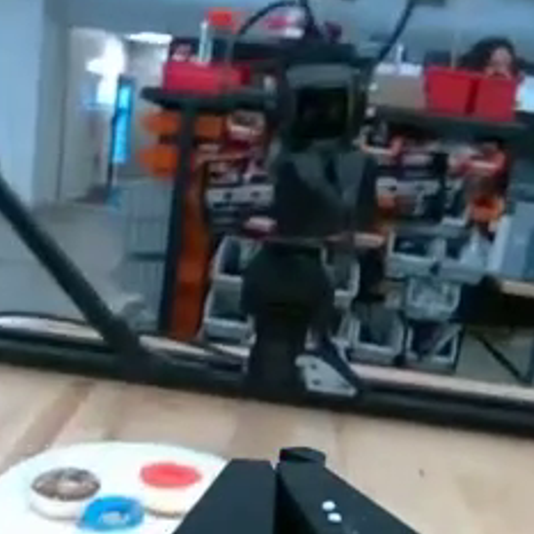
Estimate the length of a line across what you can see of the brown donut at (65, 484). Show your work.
True span: about 4.3 cm
Opposite edges: (33, 484), (99, 484)
Span in the image = 99 - 33 = 66 px
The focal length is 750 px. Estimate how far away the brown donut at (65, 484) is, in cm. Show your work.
Distance = focal length * true span / span in the image = 750 * 4.3 / 66 = 48.9 cm
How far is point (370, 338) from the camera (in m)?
2.350
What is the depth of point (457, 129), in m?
2.131
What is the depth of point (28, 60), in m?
4.786
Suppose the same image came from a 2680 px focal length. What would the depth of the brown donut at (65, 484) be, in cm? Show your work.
Distance = focal length * true span / span in the image = 2680 * 4.3 / 66 = 174.6 cm
